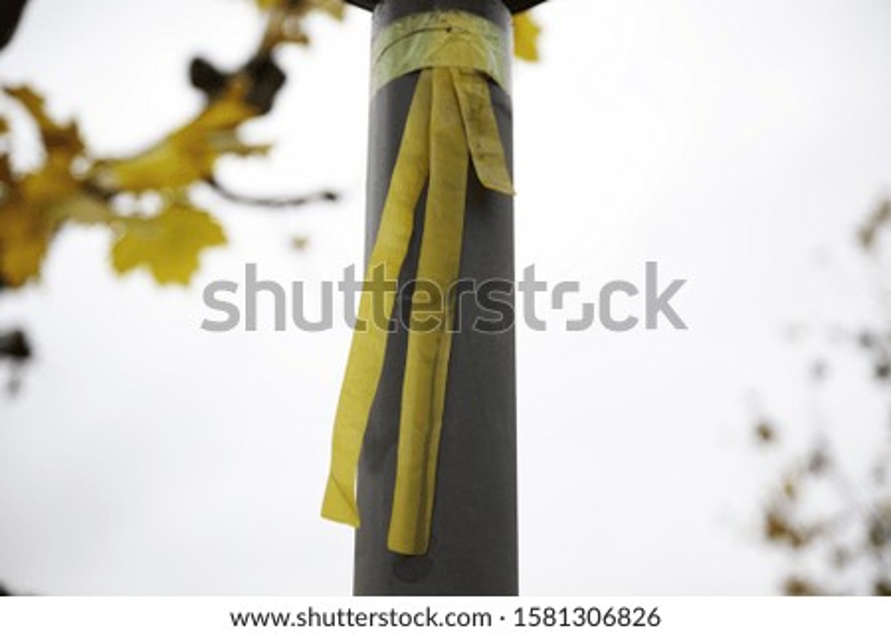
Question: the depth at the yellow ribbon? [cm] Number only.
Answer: 103.6

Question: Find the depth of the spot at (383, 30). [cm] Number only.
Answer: 108.7

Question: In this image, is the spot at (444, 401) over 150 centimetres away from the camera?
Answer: no

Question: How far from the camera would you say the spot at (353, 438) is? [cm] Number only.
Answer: 100.6

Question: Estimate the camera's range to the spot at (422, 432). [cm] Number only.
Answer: 97.5

